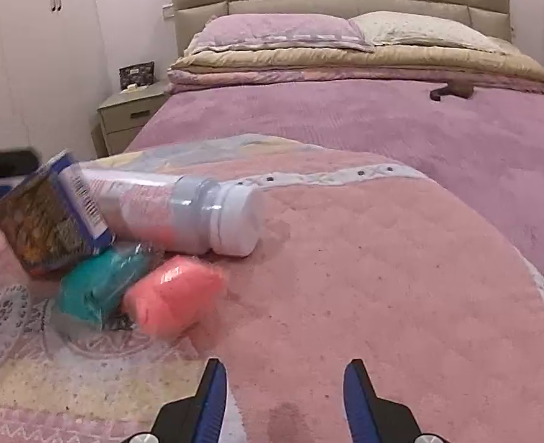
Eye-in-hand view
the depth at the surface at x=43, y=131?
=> From the viewpoint of this photo, the surface at x=43, y=131 is 1455 mm away.
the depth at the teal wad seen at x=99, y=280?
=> From the viewpoint of this photo, the teal wad seen at x=99, y=280 is 180 mm away.
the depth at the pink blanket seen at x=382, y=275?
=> From the viewpoint of this photo, the pink blanket seen at x=382, y=275 is 191 mm away.
